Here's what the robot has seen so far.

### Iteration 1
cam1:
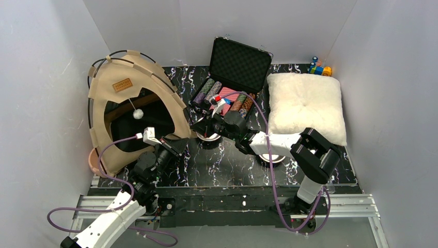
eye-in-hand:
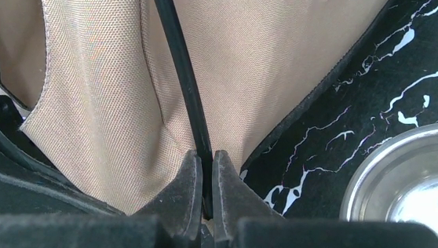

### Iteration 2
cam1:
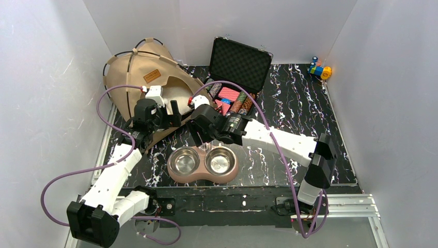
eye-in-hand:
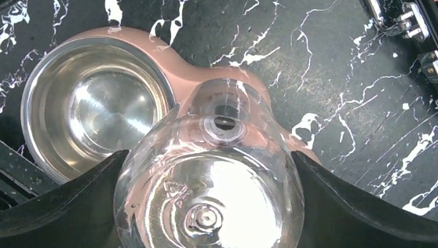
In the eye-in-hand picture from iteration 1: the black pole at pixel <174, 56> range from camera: 119 millimetres.
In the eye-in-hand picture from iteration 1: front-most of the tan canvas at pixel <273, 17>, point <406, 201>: The tan canvas at pixel <273, 17>.
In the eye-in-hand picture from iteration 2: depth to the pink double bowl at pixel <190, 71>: 290 millimetres.
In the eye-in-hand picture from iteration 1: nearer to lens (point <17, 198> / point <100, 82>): Point <100, 82>.
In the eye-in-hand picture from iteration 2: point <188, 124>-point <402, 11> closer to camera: Point <188, 124>.
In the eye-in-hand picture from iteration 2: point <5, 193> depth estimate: 347 millimetres.
